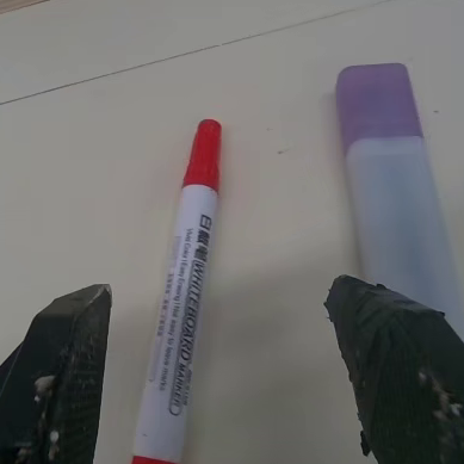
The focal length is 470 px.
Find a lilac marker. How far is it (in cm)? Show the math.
Position in the image: (404, 246)
Edge pixels: (355, 218), (436, 198)
Size in pixels = sqrt((436 - 355)**2 + (218 - 198)**2) = 83 px
Physical size ~ 2.8 cm
Distance from the camera = focal length * physical size / size in pixels = 470 * 2.8 / 83 = 15.9 cm
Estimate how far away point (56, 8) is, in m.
0.255
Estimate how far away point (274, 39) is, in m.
0.223
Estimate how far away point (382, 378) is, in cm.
8.0
